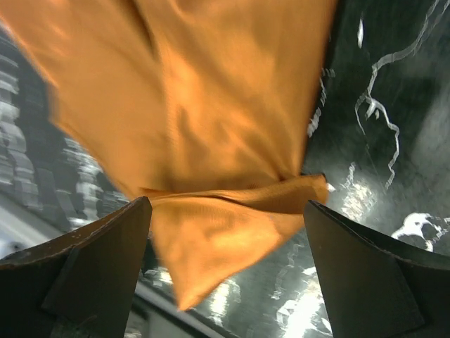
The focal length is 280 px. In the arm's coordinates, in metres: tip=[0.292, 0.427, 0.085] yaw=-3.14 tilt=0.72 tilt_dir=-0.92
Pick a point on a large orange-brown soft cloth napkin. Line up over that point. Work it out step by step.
Large orange-brown soft cloth napkin: at (190, 95)
Spot straight below the gripper: (263, 176)
Gap right in the picture ~ -0.054 m
Gap up in the picture ~ 0.055 m
Picture right, in the arm's axes = (cos(yaw), sin(yaw)) = (cos(-3.14), sin(-3.14)) = (-1.000, -0.002)
Picture up, in the arm's axes = (-sin(yaw), cos(yaw)) = (0.002, -1.000)
Move = gap right * picture right + gap up * picture up = -0.054 * (-1.000, -0.002) + 0.055 * (0.002, -1.000) = (0.054, -0.055) m
New position = tip + move = (0.292, 0.427) + (0.054, -0.055) = (0.346, 0.372) m
Length of the move = sqrt(0.054**2 + (-0.055)**2) = 0.077 m
Already lined up (within 0.02 m)? 0.077 >= 0.02, so no
